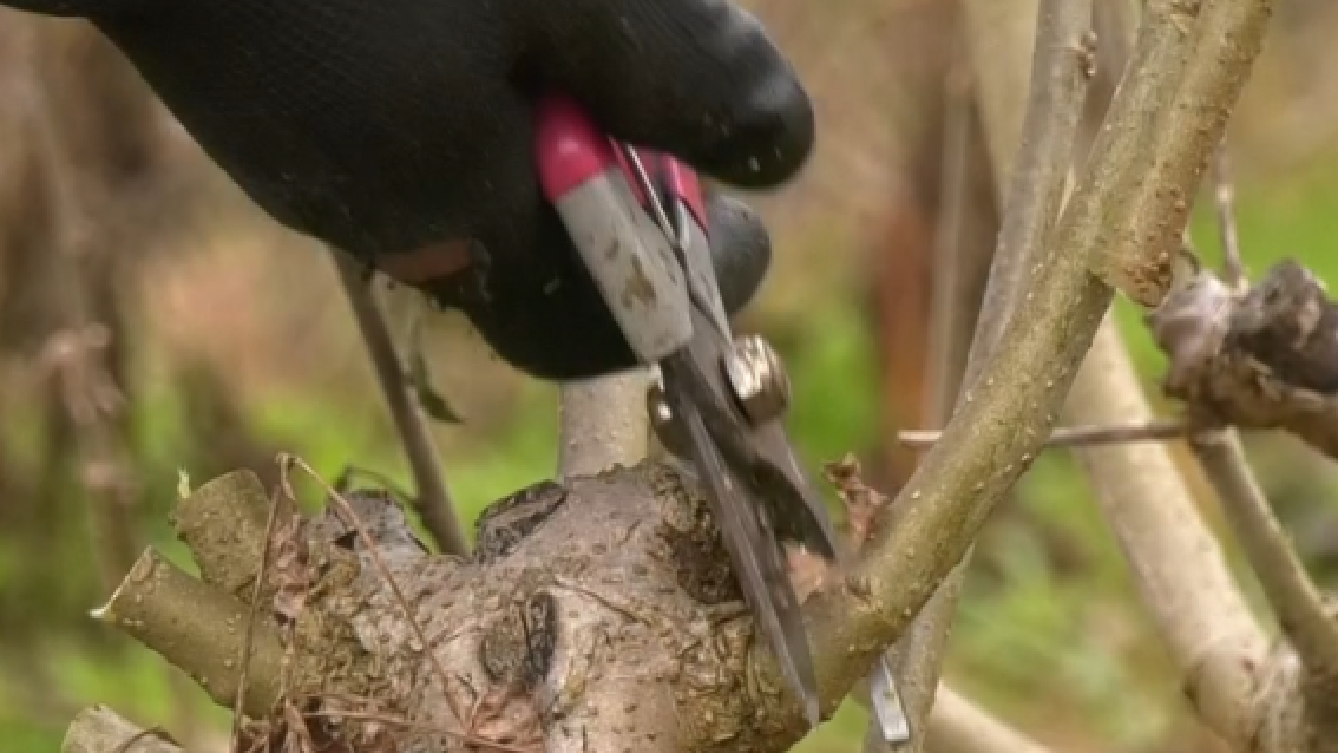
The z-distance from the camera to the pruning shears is 73 cm.
